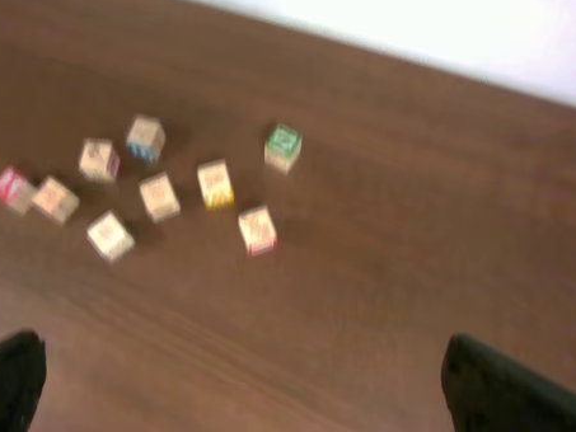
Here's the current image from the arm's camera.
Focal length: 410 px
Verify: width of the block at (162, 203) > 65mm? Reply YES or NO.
NO
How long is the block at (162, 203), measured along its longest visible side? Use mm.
45mm
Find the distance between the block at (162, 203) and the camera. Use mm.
414mm
